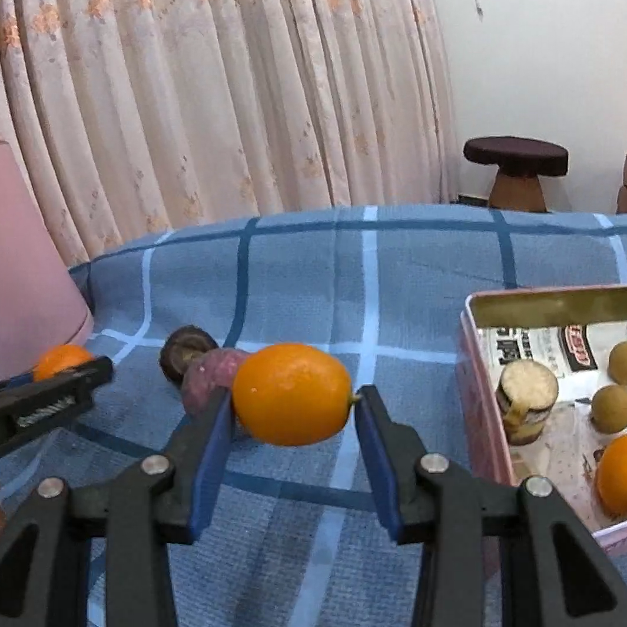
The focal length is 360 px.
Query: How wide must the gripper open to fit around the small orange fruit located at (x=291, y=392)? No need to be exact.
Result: That'd be about 37 millimetres.
